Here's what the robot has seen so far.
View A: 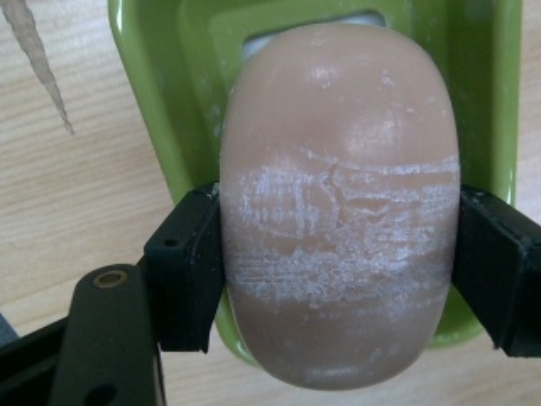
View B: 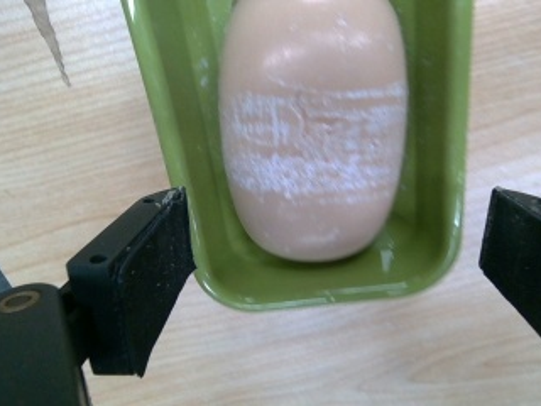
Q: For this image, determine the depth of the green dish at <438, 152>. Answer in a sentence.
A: The green dish at <438, 152> sits about 11.2 centimetres away.
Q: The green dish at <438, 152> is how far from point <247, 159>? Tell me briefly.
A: Roughly 6.0 centimetres.
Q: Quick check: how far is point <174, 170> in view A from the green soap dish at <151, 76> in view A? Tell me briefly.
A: Best guess: 2.4 centimetres.
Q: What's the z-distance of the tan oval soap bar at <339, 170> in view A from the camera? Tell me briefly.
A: Estimated at 6.7 centimetres.
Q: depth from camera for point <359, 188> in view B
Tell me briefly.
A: Approximately 11.1 centimetres.
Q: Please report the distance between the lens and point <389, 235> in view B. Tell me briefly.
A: 13.2 centimetres or so.
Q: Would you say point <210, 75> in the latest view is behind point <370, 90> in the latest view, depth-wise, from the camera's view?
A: yep
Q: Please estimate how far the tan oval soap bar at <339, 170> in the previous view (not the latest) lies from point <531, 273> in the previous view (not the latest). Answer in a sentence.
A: My estimate is 3.8 centimetres.
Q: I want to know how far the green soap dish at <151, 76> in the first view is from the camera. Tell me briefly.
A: 9.2 centimetres or so.
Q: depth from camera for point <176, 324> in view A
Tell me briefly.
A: Approximately 7.1 centimetres.
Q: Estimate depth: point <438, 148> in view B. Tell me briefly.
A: 11.1 centimetres, roughly.
